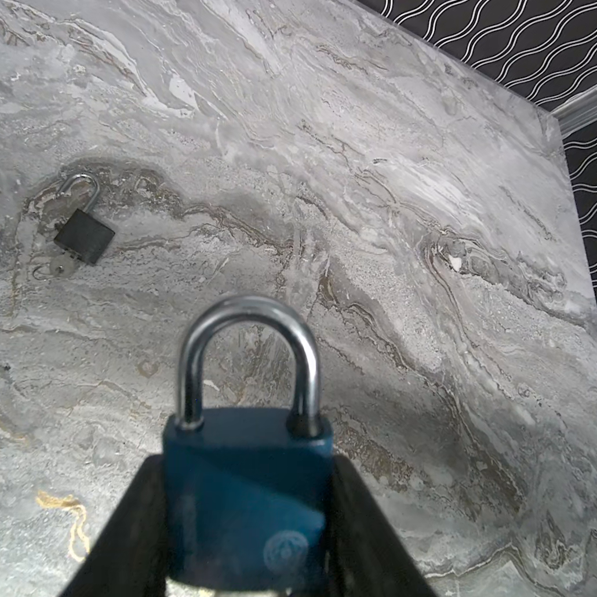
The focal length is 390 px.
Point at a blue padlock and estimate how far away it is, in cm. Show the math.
Location: (246, 460)
Edges: (163, 443), (332, 443)
Size in pixels = 332 - 163 = 169 px
Physical size: about 3.6 cm
Depth = focal length * physical size / size in pixels = 390 * 3.6 / 169 = 8.3 cm
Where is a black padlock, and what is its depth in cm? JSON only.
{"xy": [83, 235], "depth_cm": 28.1}
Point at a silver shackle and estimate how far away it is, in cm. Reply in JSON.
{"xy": [246, 308], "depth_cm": 8.2}
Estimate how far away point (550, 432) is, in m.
0.455
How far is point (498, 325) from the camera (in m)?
0.467
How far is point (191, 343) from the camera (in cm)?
8.5
